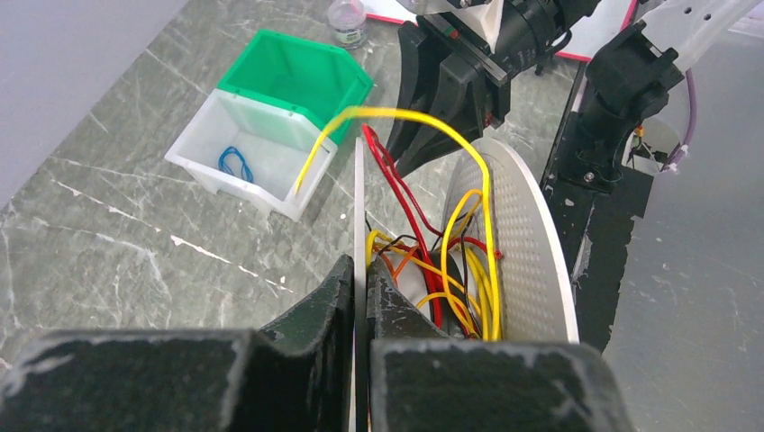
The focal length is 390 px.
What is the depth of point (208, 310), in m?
0.485
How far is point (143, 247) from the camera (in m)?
0.529
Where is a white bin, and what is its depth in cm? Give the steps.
Position in the image: (271, 134)
Opposite edges: (192, 118), (316, 187)
Size in pixels = √((316 − 192)² + (187 − 118)²) = 142 px
True size ≈ 18.8 cm
Depth = focal length × true size / size in pixels = 390 × 18.8 / 142 = 51.6 cm
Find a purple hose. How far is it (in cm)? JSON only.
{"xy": [677, 153], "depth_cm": 50.9}
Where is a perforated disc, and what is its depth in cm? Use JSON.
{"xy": [537, 294], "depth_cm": 13.6}
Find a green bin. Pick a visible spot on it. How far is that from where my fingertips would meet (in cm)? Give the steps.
Where the fingertips would meet: pixel (365, 264), depth ≈ 14.9 cm
Green bin: pixel (301, 76), depth ≈ 61.6 cm
Ahead = object depth − fingertip depth = 61.6 − 14.9 = 46.7 cm
Right of the fingertips ≈ -12.0 cm
Down from the fingertips ≈ -24.4 cm
Distance = √(ahead² + right² + down²) = √(46.7² + (-12.0)² + (-24.4)²) = 54.0 cm
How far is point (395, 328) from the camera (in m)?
0.081
